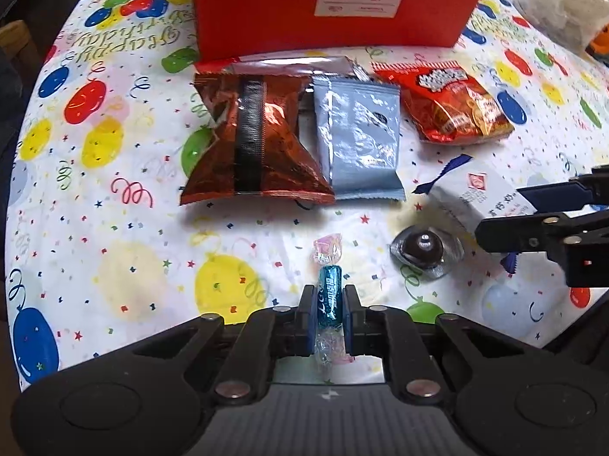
width of the light blue packet less than 3 inches?
Answer: yes
For a robot that picked up the brown foil bag @ (253,144), which way would it carry it to reach the balloon-print cloth @ (114,209), left or right in the frame?
Answer: left
How far should the light blue packet @ (358,144) move left/right, up/down and forward/back, in the camera's frame, to reach where the balloon-print cloth @ (114,209) is? (Unit: inches) Count left and up and forward as positive.
Answer: (+6.2, -1.6, -0.9)
